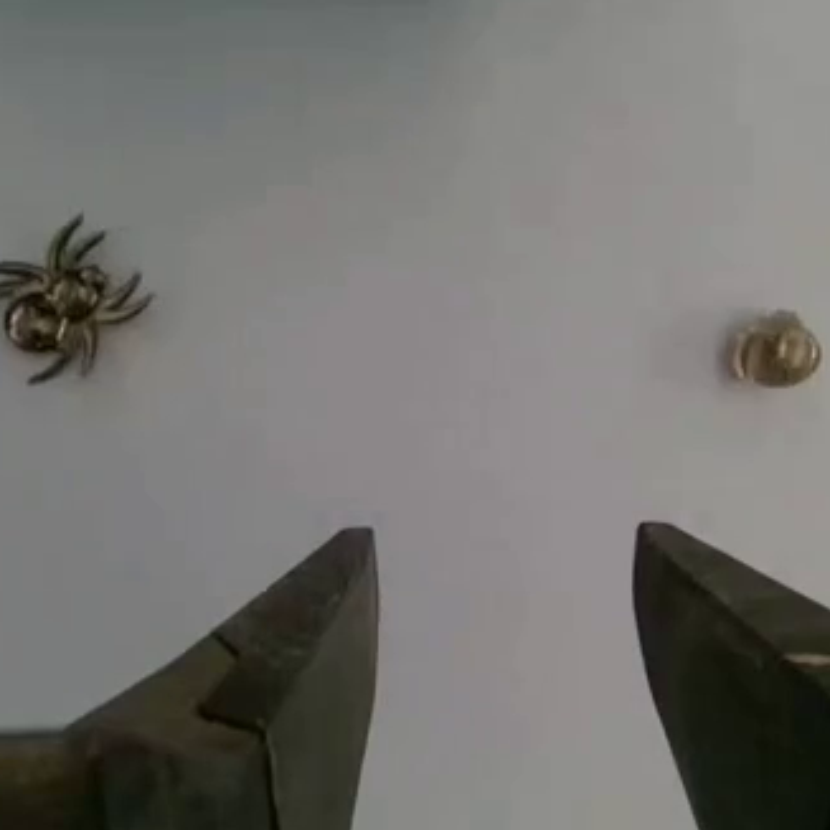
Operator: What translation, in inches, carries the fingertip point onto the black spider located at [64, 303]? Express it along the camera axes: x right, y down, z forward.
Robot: [-3.3, -1.8, 2.3]
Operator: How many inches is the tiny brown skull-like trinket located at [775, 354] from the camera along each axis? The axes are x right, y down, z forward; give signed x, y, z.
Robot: [3.6, -0.9, 8.4]
